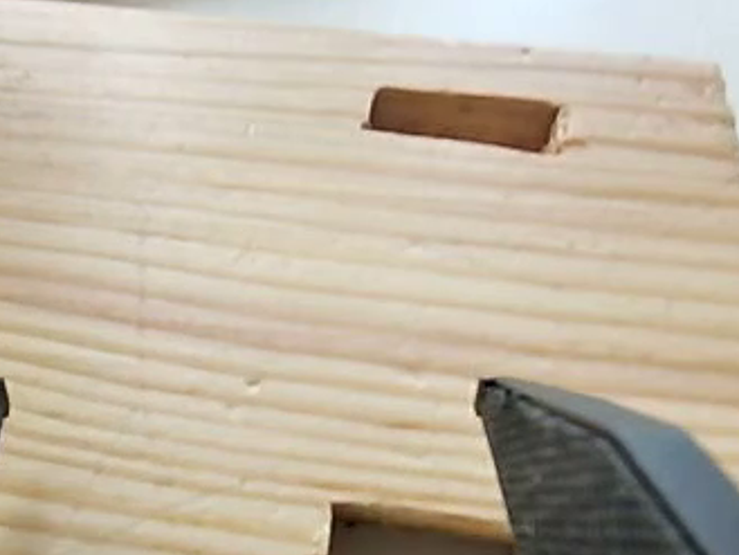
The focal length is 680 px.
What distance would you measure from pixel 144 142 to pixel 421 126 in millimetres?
62

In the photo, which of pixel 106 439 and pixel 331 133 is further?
pixel 331 133

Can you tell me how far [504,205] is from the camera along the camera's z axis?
139 mm

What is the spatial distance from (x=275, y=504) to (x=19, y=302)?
0.192 ft

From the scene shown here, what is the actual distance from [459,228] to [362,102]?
0.038 meters

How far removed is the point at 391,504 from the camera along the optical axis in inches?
3.94

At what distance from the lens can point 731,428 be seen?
0.116 m

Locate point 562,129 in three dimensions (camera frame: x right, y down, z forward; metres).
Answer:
(0.040, -0.031, 0.158)

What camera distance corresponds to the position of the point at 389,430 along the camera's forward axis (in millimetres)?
107

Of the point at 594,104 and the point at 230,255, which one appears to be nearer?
the point at 230,255

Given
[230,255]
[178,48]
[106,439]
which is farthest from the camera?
[178,48]

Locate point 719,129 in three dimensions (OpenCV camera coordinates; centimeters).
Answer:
(7.2, -3.0, 15.9)

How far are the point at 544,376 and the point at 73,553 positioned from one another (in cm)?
8.0

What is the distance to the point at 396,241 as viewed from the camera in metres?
0.130

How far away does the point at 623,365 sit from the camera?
120mm

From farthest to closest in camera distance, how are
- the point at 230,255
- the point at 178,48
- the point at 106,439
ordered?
the point at 178,48 → the point at 230,255 → the point at 106,439

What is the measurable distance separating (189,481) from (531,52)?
124mm

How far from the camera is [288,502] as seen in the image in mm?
98

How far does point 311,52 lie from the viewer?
161 mm

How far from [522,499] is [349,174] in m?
0.075

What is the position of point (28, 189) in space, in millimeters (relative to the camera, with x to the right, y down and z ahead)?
(-67, -18, 129)

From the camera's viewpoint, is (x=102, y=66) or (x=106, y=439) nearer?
(x=106, y=439)

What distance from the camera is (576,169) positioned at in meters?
0.150
